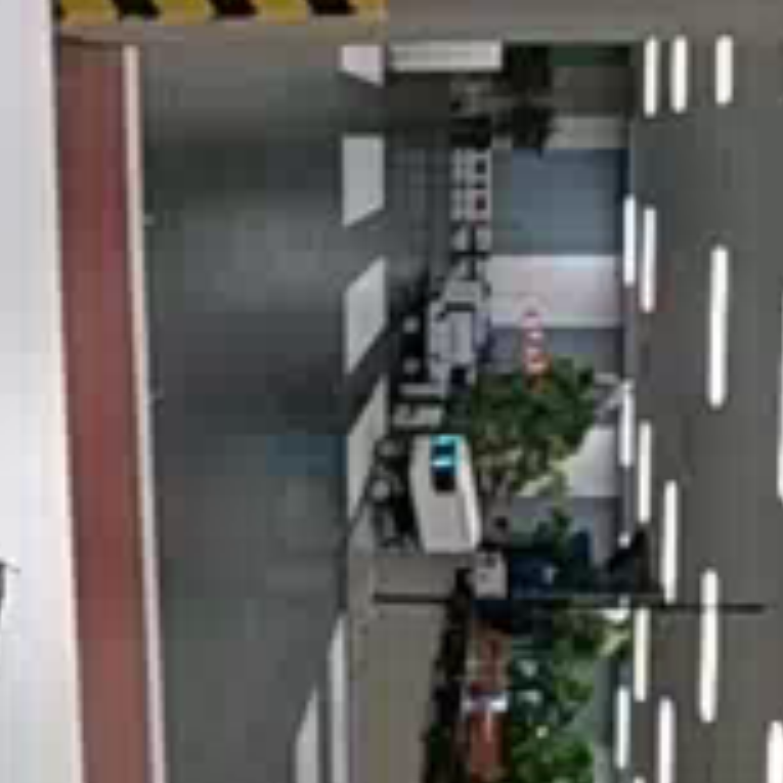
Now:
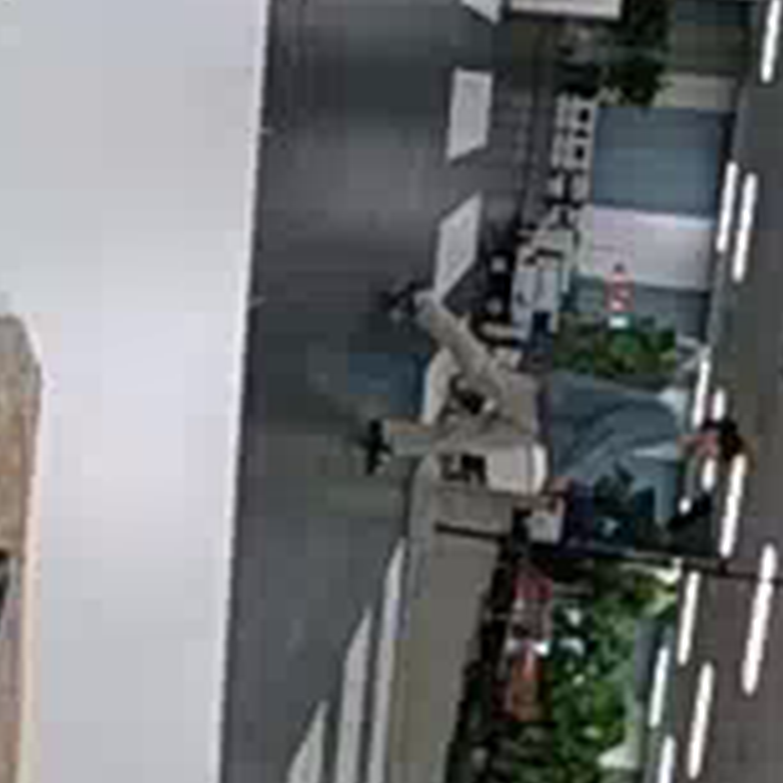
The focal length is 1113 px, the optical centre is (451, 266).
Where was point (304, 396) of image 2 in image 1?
[225, 481]
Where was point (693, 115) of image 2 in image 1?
[586, 155]
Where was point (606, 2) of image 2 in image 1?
[488, 55]
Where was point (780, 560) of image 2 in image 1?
[721, 585]
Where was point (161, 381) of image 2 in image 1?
out of view
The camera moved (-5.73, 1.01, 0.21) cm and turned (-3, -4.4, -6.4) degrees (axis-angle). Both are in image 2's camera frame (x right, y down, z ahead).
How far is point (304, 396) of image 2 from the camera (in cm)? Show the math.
Match in image 1: (225, 481)
Lens distortion: small
Corrected for the turn = (225, 481) rotated by (3, 4.4, 6.4) degrees = (295, 398)
Shift in x = 295 - 304 = -9 px, too small to triangulate
Depth by eye ≈ 416.2 cm
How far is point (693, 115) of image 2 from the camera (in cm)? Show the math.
Match in image 1: (586, 155)
Lens distortion: small
Corrected for the turn = (586, 155) rotated by (3, 4.4, 6.4) degrees = (690, 115)
Shift in x = 690 - 693 = -3 px, too small to triangulate
Depth by eye ≈ 1429.5 cm
